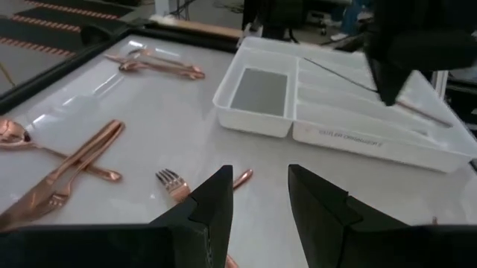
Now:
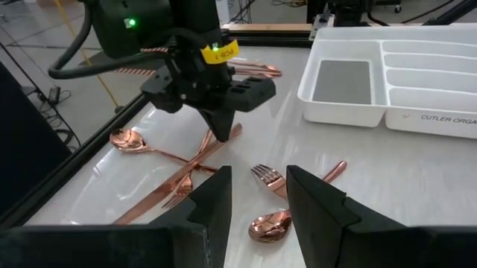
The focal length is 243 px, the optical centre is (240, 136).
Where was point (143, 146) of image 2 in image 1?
[24, 141]
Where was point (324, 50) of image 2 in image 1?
[247, 58]
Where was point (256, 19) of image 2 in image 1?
[194, 17]
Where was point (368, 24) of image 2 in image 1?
[290, 40]
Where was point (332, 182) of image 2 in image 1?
[236, 190]
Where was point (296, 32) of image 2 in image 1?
[227, 36]
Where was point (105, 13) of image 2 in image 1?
moved
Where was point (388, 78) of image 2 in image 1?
[298, 93]
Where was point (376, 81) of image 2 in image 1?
[290, 94]
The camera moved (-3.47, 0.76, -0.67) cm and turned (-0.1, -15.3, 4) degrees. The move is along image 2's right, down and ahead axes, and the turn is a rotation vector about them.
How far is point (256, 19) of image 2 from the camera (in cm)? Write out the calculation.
Same point in image 1: (194, 17)
Lens distortion: small
Without the rotation = (194, 17) rotated by (0.1, 15.3, -4) degrees = (251, 20)
Disparity in x = 251 − 256 = -5 px, too small to triangulate
Depth ≈ 323.6 cm
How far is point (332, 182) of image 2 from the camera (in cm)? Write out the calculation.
Same point in image 1: (236, 190)
Lens distortion: small
Without the rotation = (236, 190) rotated by (0.1, 15.3, -4) degrees = (306, 189)
Disparity in x = 306 − 332 = -26 px
Pixels from centre = 306 − 240 = 66 px
Depth = (focal length × move right − pixels from centre × move ahead) / disparity = (243 × (-3.47) − 66 × (-0.67)) / (-26) = (-843.21 − (-44.22)) / (-26) = -798.99 / (-26) = 30.7 cm
